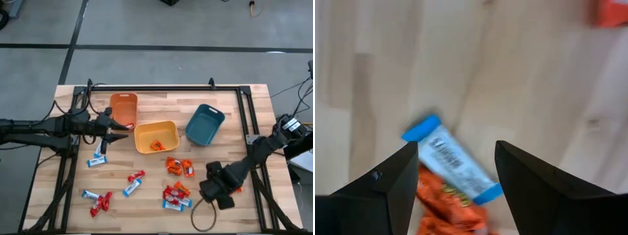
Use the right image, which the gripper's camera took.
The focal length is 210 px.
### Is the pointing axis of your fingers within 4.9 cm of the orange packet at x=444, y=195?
Nope

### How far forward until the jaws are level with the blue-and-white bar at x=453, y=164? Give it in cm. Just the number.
5.1

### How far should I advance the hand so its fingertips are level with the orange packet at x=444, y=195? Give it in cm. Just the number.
4.4

